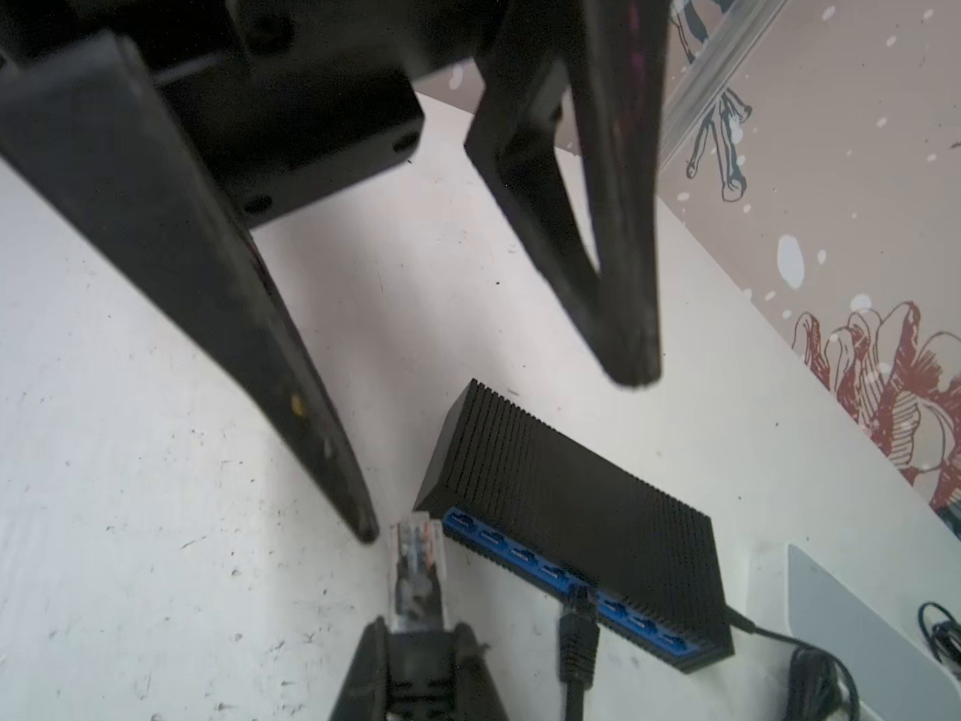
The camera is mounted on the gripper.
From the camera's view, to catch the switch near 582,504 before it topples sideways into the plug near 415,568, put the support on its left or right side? left
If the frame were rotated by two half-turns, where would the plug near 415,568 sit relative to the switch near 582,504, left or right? left
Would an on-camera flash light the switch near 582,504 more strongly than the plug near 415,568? no
